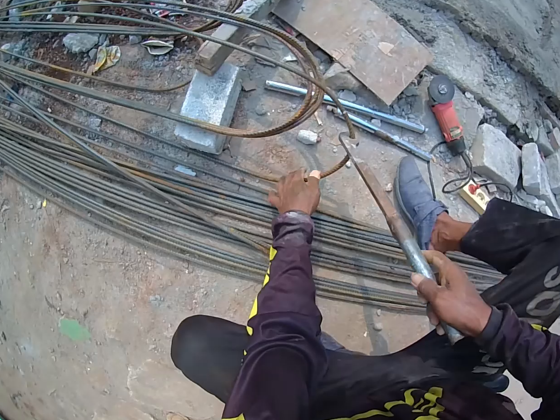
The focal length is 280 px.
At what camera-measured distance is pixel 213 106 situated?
554 millimetres

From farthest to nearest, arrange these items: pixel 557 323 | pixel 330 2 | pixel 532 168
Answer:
pixel 557 323 → pixel 532 168 → pixel 330 2

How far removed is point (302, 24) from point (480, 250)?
72.9 cm

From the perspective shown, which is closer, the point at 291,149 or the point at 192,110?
the point at 192,110

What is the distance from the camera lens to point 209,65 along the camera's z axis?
505mm

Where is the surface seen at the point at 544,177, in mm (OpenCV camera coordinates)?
(1141, -130, 808)

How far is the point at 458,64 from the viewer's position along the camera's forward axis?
2.276ft

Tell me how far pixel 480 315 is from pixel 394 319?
0.525 metres

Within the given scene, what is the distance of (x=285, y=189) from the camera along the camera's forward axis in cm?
55.3

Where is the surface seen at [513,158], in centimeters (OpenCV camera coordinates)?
(91.3, -20.0, 80.8)

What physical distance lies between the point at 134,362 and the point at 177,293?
0.885 feet

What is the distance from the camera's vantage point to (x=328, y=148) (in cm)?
70.2

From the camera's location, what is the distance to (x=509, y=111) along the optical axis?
2.493ft

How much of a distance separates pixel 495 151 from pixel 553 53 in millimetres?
674

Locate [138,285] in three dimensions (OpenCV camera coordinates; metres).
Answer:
(-0.377, 0.194, 0.646)

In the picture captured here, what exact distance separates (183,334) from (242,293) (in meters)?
0.290

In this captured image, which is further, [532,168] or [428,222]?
[532,168]

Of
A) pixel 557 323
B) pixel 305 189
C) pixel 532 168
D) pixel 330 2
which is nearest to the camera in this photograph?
pixel 305 189

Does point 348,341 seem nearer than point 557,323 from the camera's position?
Yes

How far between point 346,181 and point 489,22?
81.8 centimetres

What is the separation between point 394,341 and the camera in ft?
2.381

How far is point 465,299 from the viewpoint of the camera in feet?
0.880

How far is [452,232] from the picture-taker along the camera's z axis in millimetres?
581
